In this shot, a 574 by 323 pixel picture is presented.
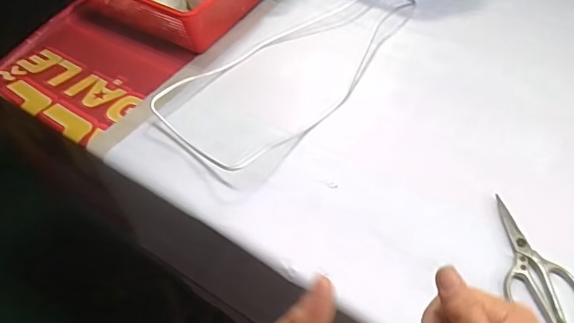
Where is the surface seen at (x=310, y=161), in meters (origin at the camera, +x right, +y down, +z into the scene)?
(0.038, 0.000, 0.744)

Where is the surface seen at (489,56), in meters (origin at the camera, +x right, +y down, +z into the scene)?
(0.382, -0.198, 0.857)

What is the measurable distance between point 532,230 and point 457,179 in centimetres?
12.9

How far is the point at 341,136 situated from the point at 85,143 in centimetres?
45.2

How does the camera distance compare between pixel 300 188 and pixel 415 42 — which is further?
pixel 415 42

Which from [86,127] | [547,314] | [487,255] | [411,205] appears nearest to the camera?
[547,314]

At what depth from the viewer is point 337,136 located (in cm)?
77.7

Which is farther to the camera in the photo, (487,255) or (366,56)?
(366,56)

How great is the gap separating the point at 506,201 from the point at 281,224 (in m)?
0.339

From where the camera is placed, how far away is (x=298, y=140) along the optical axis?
0.777 metres

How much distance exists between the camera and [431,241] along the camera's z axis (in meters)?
0.653

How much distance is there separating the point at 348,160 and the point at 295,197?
0.113m

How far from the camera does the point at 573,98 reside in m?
0.772

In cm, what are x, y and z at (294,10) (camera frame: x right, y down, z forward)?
(1.6, -33.4, 102.8)

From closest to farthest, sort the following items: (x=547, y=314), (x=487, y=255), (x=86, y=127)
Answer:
(x=547, y=314) < (x=487, y=255) < (x=86, y=127)

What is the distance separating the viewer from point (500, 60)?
84.5 cm

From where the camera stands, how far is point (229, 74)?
90.0 centimetres

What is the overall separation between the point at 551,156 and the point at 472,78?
0.202 meters

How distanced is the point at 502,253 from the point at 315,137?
337 mm

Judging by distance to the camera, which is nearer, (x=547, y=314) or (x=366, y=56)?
(x=547, y=314)

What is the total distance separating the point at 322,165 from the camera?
73.8cm

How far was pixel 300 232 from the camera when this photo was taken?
0.663m

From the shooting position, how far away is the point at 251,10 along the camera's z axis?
1.047 meters
